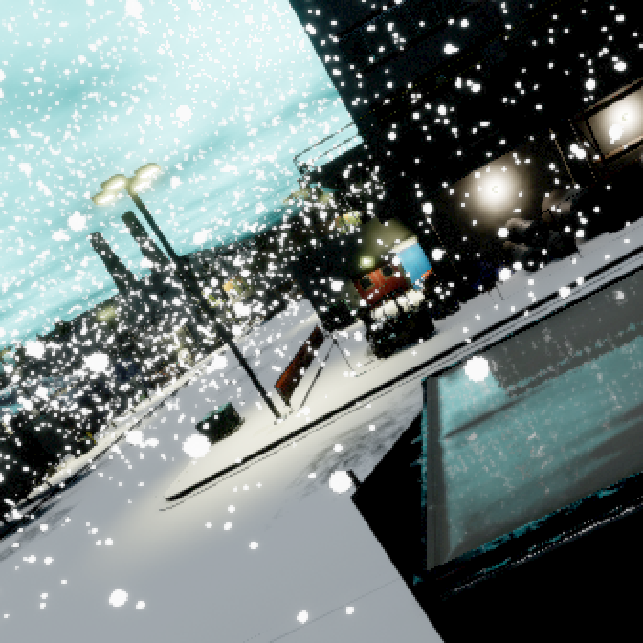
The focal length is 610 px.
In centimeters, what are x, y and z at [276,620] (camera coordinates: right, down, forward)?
(-76, 525, 1053)

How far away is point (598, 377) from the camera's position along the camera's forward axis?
3.09 meters

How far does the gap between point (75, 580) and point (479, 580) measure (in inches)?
827

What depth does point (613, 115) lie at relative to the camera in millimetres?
28258

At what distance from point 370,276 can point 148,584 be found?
2637 centimetres

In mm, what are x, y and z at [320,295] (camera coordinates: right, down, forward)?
(146, -1488, 39796)

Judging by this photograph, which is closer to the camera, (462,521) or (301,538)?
(462,521)

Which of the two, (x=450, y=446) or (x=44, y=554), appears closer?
(x=450, y=446)

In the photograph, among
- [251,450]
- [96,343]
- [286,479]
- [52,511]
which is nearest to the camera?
[286,479]

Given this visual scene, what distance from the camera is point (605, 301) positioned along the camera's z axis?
4166 mm

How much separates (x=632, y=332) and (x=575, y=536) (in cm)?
171

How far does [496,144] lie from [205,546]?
70.1 feet

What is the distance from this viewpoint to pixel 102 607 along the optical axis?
645 inches

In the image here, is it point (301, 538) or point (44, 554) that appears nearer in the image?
point (301, 538)

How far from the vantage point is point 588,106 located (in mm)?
27119

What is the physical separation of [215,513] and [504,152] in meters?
20.2

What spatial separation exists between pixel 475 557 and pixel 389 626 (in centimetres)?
669

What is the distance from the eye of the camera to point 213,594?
13144mm

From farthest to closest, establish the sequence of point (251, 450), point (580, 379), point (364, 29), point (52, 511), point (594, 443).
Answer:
point (52, 511)
point (364, 29)
point (251, 450)
point (580, 379)
point (594, 443)

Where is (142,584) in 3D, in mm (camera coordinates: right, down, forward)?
(-4525, 6858, 16272)

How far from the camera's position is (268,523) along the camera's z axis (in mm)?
15179

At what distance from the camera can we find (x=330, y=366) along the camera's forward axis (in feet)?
97.7

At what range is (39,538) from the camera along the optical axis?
99.7 feet
